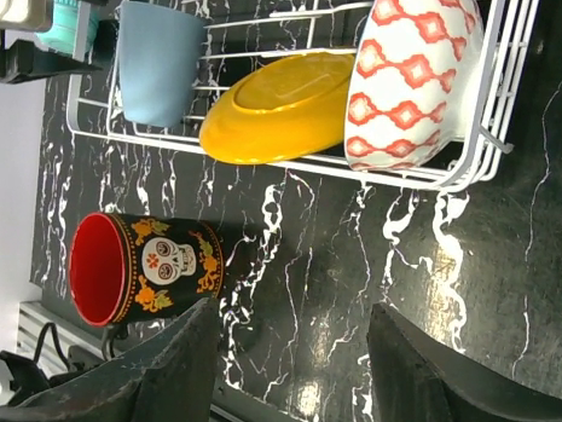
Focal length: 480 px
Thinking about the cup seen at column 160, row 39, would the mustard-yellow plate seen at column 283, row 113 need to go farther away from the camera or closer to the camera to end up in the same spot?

farther

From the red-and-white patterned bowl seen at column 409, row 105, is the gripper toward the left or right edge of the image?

left

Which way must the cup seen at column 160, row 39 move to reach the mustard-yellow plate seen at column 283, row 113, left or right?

right

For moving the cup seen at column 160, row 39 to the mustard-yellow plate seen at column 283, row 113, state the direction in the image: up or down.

down

